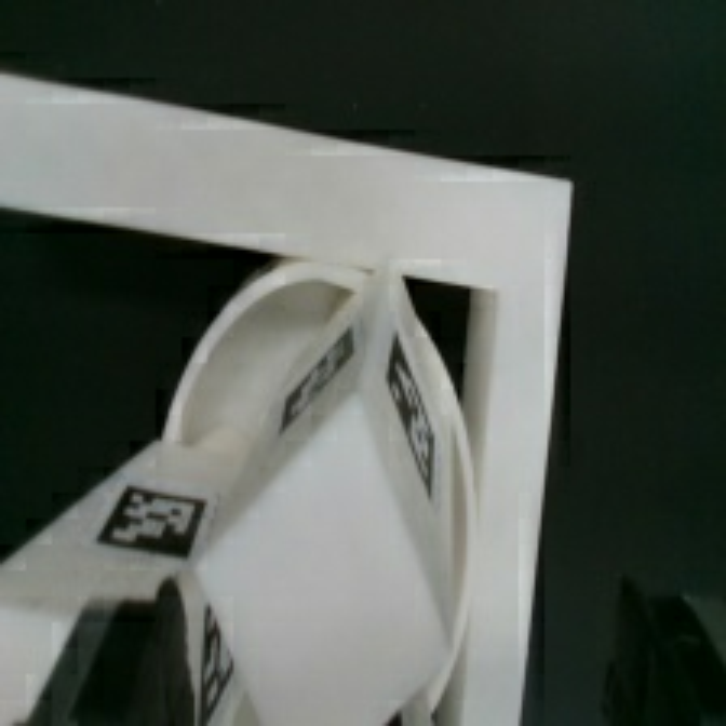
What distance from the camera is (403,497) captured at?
9.8 cm

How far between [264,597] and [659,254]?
0.536 feet

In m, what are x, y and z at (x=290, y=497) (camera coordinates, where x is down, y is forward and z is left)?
(0.015, 0.094, 0.014)

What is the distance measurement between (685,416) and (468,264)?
10.5 cm

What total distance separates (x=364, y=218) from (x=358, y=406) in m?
0.064

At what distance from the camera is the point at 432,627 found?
9.8cm

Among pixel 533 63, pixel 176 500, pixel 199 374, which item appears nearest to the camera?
pixel 176 500

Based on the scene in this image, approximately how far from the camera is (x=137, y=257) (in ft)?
0.573

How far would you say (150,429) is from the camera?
18.3 centimetres

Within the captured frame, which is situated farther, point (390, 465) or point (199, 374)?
point (199, 374)

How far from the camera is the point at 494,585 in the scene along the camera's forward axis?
170 mm

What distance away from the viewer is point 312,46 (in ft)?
0.560

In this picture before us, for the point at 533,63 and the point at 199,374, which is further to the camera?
the point at 533,63

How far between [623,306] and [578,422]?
0.095 feet

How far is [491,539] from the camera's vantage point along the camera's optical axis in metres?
0.168

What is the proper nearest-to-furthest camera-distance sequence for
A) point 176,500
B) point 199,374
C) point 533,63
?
point 176,500
point 199,374
point 533,63

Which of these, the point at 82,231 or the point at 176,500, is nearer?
the point at 176,500

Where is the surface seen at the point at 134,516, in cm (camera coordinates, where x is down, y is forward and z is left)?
(2.1, 12.1, 5.5)

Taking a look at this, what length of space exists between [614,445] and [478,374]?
65 mm

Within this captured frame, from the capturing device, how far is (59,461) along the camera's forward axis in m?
0.182

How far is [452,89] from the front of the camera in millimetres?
176

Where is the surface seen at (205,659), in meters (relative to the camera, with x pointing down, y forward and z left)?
(0.038, 0.115, 0.036)

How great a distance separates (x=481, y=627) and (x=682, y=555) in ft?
0.308
